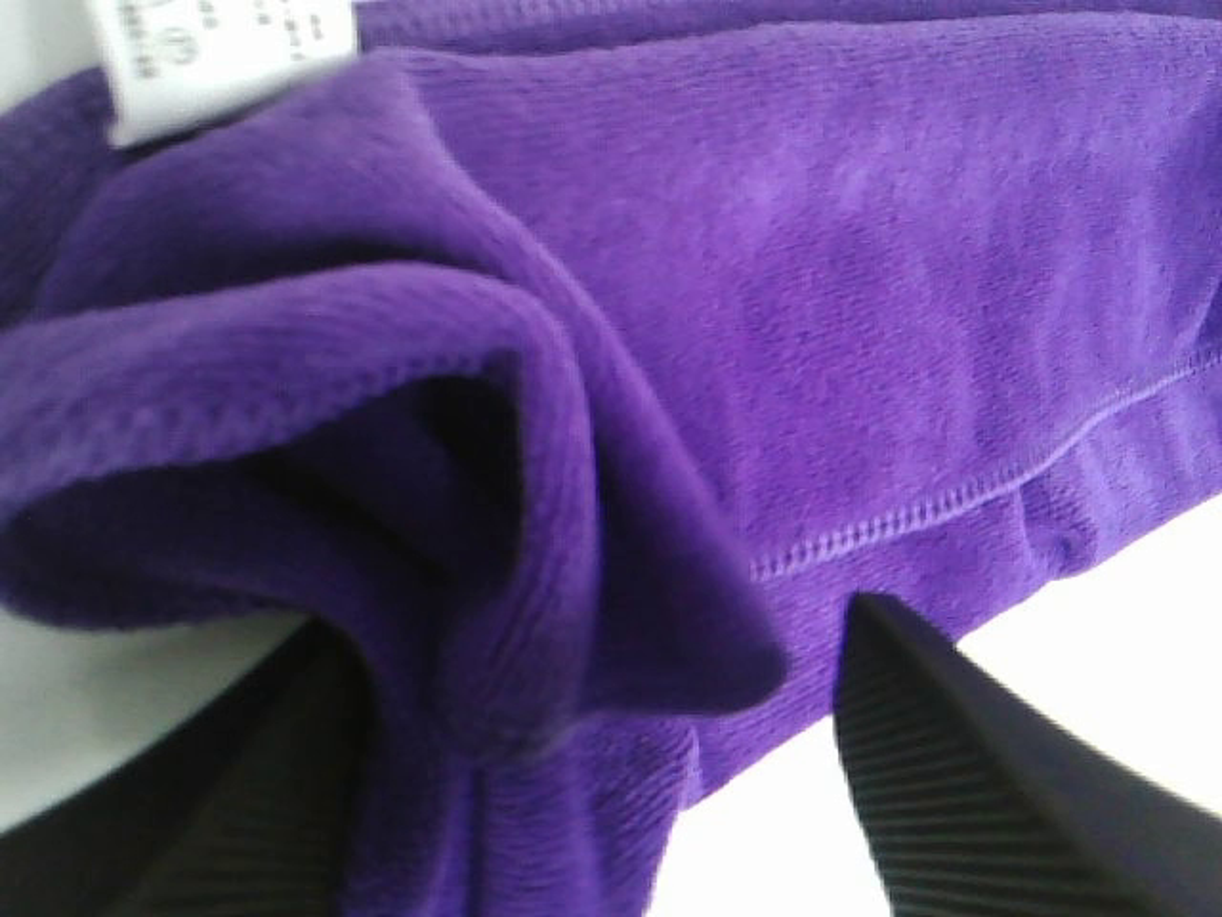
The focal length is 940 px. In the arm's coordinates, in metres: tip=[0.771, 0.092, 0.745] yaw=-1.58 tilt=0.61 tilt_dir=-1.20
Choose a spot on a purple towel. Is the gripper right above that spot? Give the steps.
Purple towel: pixel (554, 495)
Spot straight below the gripper: (580, 647)
Gap right in the image ≈ -0.021 m
Gap up in the image ≈ 0.029 m
Image right, in the arm's axes = (cos(yaw), sin(yaw)) = (cos(-1.58), sin(-1.58)) = (-0.009, -1.000)
Image up, in the arm's axes = (-sin(yaw), cos(yaw)) = (1.000, -0.009)
Move = gap right * image right + gap up * image up = -0.021 * (-0.009, -1.000) + 0.029 * (1.000, -0.009) = (0.029, 0.021) m
Target = tip + move = (0.771, 0.092) + (0.029, 0.021) = (0.800, 0.113) m
Distance to move = sqrt(0.029^2 + 0.021^2) = 0.036 m
Lined up (within 0.02 m)? 0.036 >= 0.02, so no
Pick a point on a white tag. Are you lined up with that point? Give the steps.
White tag: pixel (188, 62)
Spot straight below the gripper: (580, 647)
Gap right in the image ≈ -0.046 m
Gap up in the image ≈ 0.069 m
Image right, in the arm's axes = (cos(yaw), sin(yaw)) = (cos(-1.58), sin(-1.58)) = (-0.009, -1.000)
Image up, in the arm's axes = (-sin(yaw), cos(yaw)) = (1.000, -0.009)
Move = gap right * image right + gap up * image up = -0.046 * (-0.009, -1.000) + 0.069 * (1.000, -0.009) = (0.069, 0.045) m
Target = tip + move = (0.771, 0.092) + (0.069, 0.045) = (0.840, 0.137) m
Distance to move = sqrt(0.069^2 + 0.045^2) = 0.082 m
Lined up (within 0.02 m)? 0.082 >= 0.02, so no
